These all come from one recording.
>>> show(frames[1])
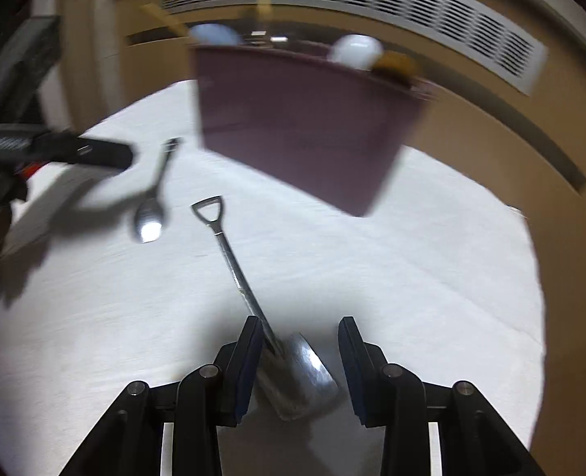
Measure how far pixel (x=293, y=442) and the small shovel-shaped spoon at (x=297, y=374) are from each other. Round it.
Approximately 3 centimetres
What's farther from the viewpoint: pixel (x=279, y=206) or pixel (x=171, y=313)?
Pixel (x=279, y=206)
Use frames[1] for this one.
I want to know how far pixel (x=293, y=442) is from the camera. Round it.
Approximately 8 centimetres
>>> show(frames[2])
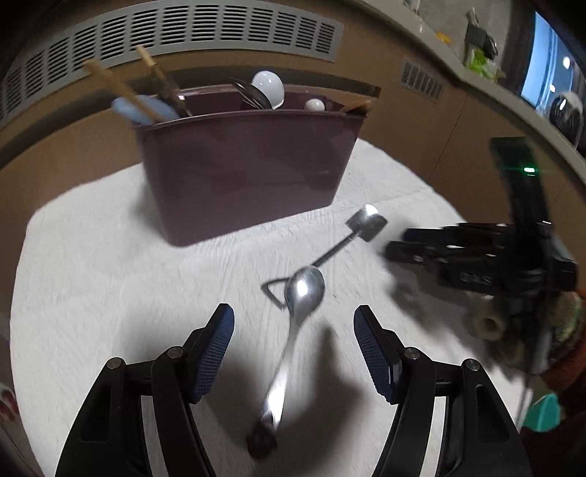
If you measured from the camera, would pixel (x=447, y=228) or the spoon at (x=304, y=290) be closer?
The spoon at (x=304, y=290)
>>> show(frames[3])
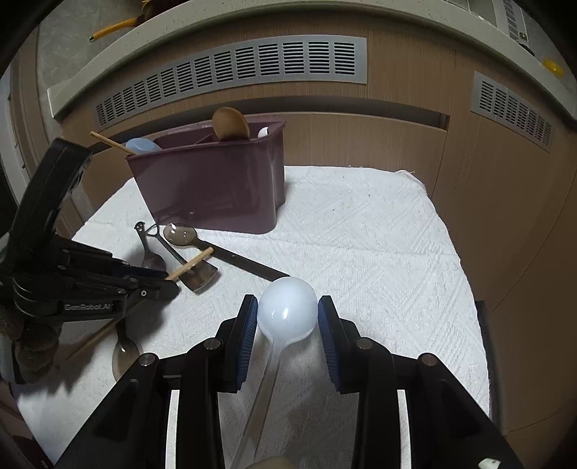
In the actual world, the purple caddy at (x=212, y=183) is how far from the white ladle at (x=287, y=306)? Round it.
Approximately 14 centimetres
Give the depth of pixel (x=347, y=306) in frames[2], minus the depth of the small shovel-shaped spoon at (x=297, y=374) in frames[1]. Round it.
7 centimetres
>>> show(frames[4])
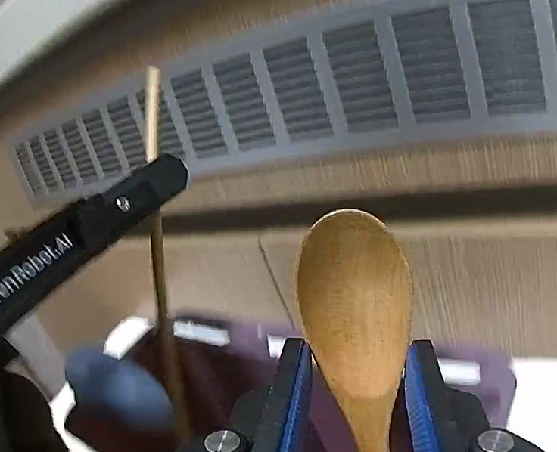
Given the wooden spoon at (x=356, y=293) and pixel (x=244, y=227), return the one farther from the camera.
Pixel (x=244, y=227)
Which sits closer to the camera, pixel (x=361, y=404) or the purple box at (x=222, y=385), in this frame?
Pixel (x=361, y=404)
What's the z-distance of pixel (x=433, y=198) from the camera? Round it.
Approximately 24 centimetres
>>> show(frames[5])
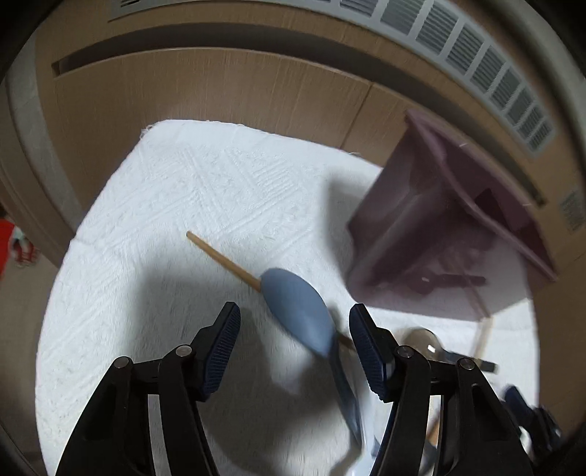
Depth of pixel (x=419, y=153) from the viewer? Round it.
Approximately 9 centimetres
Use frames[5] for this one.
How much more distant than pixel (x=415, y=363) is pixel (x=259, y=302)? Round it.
Approximately 6 centimetres
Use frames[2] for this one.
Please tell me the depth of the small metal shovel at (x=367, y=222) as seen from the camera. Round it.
Approximately 24 centimetres
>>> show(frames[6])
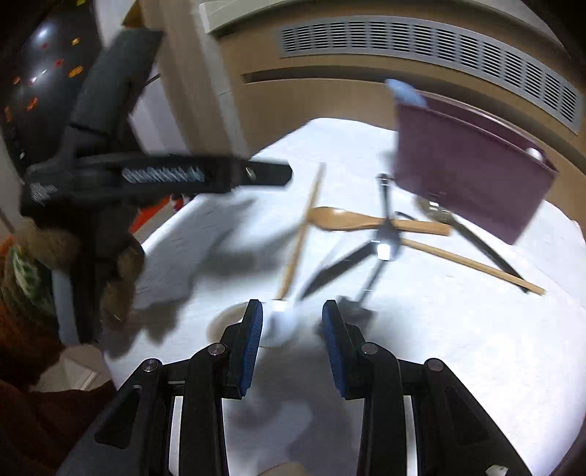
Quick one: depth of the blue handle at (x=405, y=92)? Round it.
Approximately 18 centimetres
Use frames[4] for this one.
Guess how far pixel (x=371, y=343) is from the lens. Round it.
Approximately 11 centimetres
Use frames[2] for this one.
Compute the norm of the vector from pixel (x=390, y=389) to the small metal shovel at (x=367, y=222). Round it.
Approximately 20 centimetres
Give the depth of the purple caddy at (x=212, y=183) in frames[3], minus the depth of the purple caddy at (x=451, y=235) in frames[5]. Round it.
13 centimetres
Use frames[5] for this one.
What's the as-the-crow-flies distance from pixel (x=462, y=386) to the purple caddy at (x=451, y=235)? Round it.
Approximately 6 centimetres
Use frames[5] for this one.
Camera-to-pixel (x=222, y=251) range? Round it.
Approximately 13 centimetres
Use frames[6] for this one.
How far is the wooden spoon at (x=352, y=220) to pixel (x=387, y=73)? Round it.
Approximately 30 centimetres
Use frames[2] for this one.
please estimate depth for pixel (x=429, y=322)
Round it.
Approximately 17 centimetres
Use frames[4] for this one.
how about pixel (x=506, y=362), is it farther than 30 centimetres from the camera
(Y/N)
N
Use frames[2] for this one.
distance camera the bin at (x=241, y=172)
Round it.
Approximately 15 centimetres
